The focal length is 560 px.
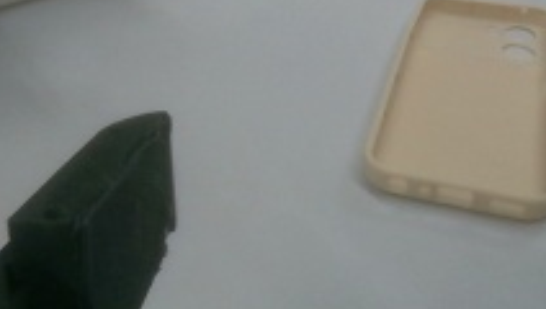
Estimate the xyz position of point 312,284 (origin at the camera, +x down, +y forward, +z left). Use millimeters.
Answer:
(46, 204, -15)

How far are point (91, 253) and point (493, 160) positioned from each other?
0.212 metres

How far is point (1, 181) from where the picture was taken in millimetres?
253

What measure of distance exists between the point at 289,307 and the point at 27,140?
0.155 m

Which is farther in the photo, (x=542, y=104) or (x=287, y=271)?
(x=542, y=104)

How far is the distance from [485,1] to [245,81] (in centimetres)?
16.0

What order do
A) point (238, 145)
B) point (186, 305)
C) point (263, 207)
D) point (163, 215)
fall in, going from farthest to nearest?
point (238, 145)
point (263, 207)
point (186, 305)
point (163, 215)

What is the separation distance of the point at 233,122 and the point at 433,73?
11.2cm

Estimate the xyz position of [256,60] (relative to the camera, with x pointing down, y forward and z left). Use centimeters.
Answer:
(-5.3, 31.2, 0.9)

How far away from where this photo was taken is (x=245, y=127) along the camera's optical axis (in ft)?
0.886

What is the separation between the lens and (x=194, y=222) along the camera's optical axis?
0.751 ft

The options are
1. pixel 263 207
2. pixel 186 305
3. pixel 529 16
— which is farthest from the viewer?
pixel 529 16

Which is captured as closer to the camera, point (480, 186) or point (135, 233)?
point (135, 233)

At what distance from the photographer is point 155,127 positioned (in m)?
0.090

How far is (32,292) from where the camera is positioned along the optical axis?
0.069 meters

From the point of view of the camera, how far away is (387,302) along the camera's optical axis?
197 mm

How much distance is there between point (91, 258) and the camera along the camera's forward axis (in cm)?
6.9

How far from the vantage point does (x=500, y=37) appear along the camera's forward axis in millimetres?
318

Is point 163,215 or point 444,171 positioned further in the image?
point 444,171

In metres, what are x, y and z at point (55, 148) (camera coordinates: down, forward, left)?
(-0.004, 0.267, 0.100)

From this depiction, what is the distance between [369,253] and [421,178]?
38 mm

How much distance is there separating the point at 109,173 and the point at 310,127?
0.195m

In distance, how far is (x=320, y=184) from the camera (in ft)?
0.789
